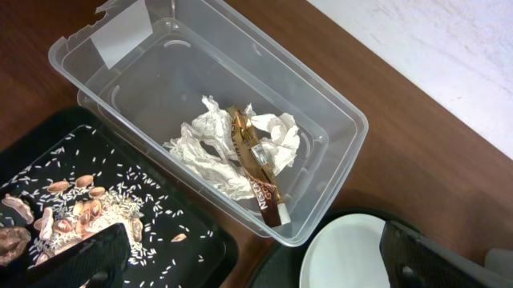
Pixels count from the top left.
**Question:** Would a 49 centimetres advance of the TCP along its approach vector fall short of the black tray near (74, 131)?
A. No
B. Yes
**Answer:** A

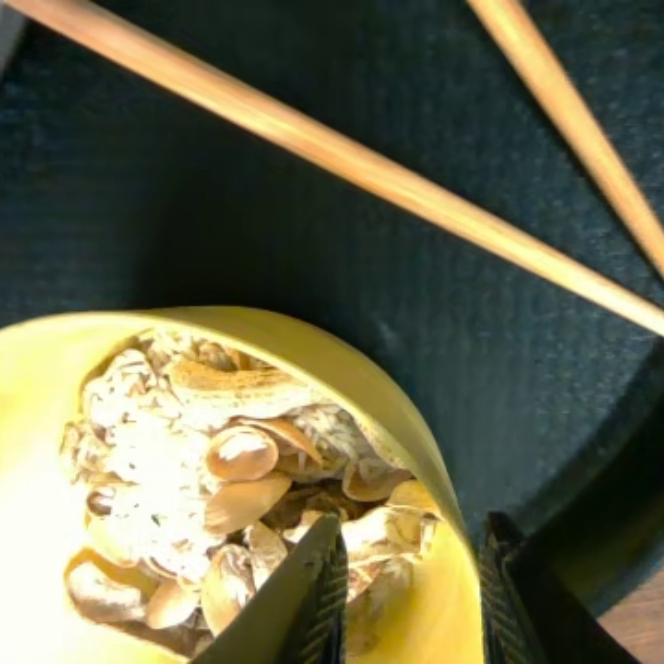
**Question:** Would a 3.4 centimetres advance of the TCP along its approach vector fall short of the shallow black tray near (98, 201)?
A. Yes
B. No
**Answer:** A

